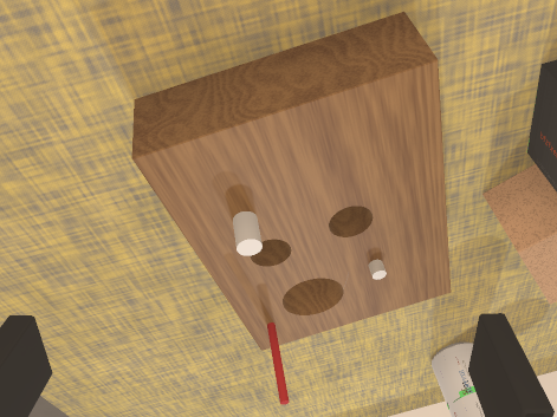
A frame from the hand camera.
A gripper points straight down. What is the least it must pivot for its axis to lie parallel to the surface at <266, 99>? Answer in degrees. 0
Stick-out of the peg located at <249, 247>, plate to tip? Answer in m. 0.02
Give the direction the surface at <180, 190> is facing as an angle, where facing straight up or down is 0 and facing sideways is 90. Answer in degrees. 0
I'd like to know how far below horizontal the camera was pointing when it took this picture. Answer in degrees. 44
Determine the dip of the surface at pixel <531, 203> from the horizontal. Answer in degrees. 90
